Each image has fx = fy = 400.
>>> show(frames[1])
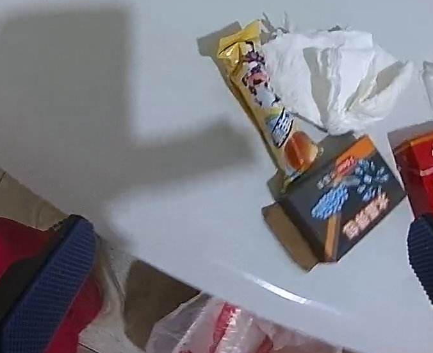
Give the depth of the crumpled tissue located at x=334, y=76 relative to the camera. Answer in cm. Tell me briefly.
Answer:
Looks like 24.0 cm.
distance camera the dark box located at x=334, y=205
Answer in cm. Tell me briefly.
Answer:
Roughly 22.6 cm from the viewpoint.
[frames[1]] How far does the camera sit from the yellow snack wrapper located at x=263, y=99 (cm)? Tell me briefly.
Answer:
Close to 22.7 cm.
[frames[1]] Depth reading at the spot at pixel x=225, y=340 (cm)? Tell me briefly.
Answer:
The depth is 66.5 cm.
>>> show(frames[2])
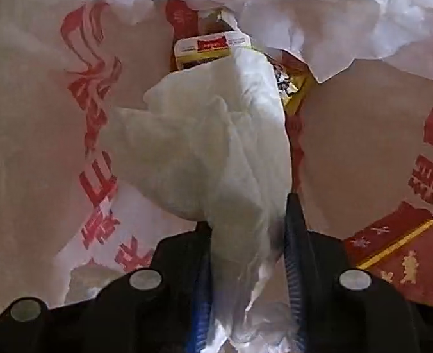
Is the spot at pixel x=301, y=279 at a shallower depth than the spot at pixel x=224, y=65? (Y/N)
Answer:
Y
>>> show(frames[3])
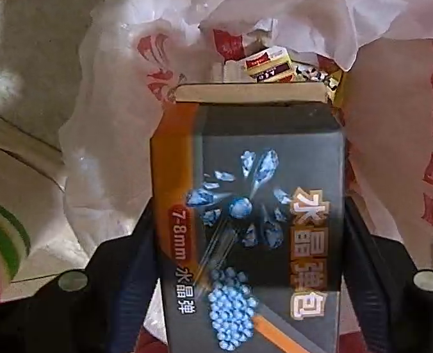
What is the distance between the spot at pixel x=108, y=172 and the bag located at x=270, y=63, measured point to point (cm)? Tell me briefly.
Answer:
Roughly 21.7 cm in a straight line.
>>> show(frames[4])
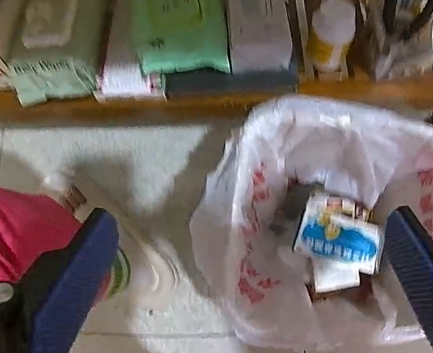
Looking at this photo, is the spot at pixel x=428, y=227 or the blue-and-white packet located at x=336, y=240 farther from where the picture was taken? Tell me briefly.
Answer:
The blue-and-white packet located at x=336, y=240 sits farther back.
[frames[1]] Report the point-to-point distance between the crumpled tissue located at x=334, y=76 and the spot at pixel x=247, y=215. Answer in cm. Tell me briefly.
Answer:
Somewhere around 10.5 cm.
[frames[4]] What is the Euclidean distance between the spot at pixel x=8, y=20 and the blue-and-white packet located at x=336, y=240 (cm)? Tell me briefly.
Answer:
Looks like 48.4 cm.
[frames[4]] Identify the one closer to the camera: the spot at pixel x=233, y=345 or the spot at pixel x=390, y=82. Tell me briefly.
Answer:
The spot at pixel x=390, y=82 sits closer.
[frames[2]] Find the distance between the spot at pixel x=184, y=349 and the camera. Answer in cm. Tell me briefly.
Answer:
Around 7.1 cm.
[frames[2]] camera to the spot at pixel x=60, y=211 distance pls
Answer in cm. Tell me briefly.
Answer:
It's about 14.2 cm away.
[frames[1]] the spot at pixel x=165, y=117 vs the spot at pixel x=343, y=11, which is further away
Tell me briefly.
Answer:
The farther one is the spot at pixel x=343, y=11.
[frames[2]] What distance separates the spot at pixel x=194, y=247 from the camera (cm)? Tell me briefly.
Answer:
It's roughly 9.5 cm from the lens.
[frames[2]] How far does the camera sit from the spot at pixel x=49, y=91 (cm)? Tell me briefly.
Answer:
It's about 12.1 cm away.
